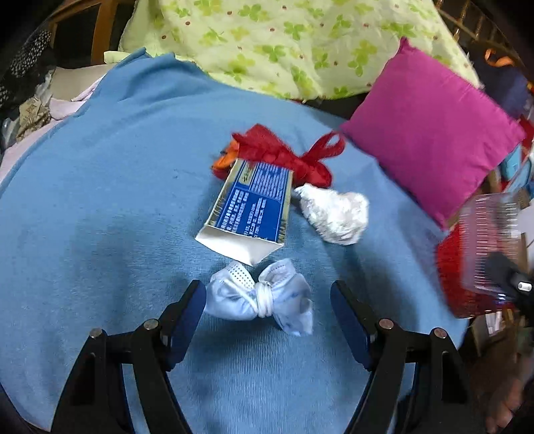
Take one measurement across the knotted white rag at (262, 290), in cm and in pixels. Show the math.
Physical size ~ 7.1 cm
Edge pixels: (210, 278), (311, 301)
Apparent size = sqrt((311 - 210)**2 + (301 - 278)**2) = 104 px
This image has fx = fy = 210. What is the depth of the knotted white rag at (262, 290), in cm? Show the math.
Distance from the camera = focal length * physical size / apparent size = 210 * 7.1 / 104 = 14.3 cm
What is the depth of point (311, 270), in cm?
17.9
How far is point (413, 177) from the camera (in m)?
0.354
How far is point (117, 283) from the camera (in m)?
0.124
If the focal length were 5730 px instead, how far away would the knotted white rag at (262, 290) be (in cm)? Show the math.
Distance from the camera = focal length * physical size / apparent size = 5730 * 7.1 / 104 = 391.2 cm
